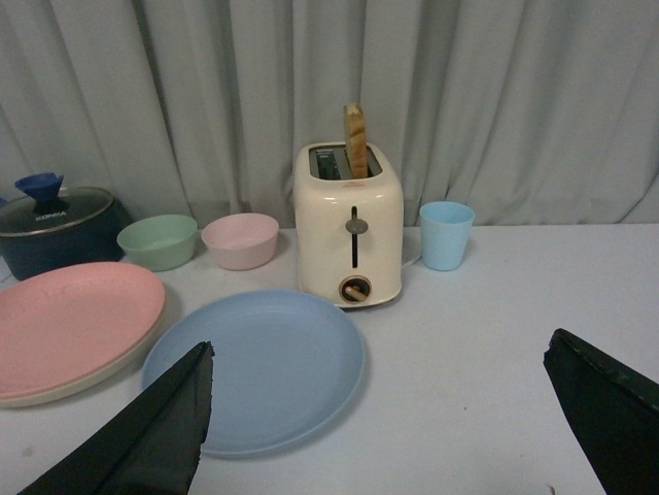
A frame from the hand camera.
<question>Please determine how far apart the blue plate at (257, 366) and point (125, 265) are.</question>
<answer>26.8 centimetres</answer>
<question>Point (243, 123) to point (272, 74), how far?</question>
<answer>8.3 centimetres</answer>
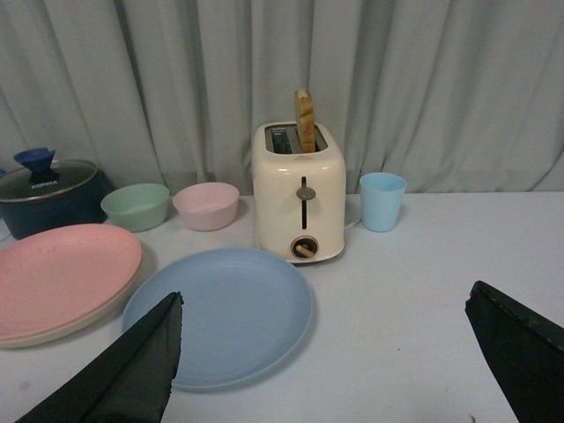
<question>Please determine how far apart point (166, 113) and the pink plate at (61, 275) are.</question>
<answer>31.6 centimetres</answer>
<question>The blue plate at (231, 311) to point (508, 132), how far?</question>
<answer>57.4 centimetres</answer>
